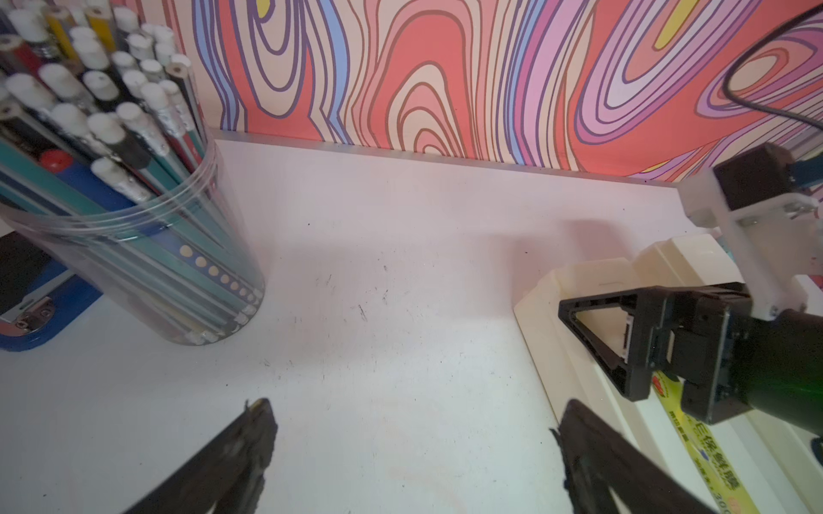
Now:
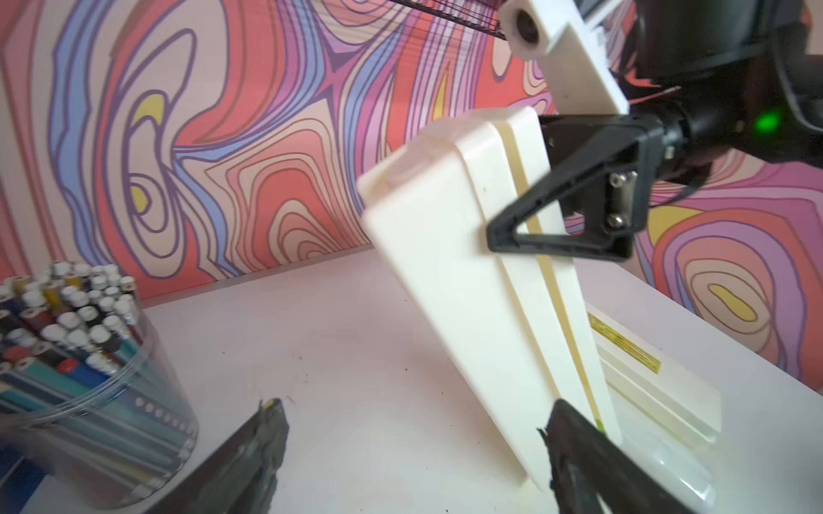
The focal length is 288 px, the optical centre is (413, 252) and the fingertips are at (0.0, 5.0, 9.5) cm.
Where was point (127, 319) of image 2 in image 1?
[163, 123]
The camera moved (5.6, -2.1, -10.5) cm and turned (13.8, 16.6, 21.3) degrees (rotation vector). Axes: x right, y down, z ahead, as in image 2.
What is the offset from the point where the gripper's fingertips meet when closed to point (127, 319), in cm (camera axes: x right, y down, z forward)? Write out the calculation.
In image 1: (163, 123)
Lens distortion: small
With the camera's turn undone = (163, 123) rotated by (-13.8, -16.6, -21.3) degrees = (-51, 313)
Disparity in x = -51 - 127 = -178 px
Pixels from centre = -51 - 413 = -464 px
Depth = (focal length × move right - pixels from centre × move ahead) / disparity = (288 × 5.6 - (-464) × (-10.5)) / (-178) = (1612.8 - 4872) / (-178) = -3259.2 / (-178) = 18.3 cm
Right of the camera ≈ -18.3 cm
Down from the camera ≈ 4.0 cm
Offset = (right, down, depth) - fingertips = (-18.3, 4.0, 18.3) - (0.0, 5.0, 9.5) = (-18.3, -1.0, 8.8) cm
Between the fingers? no
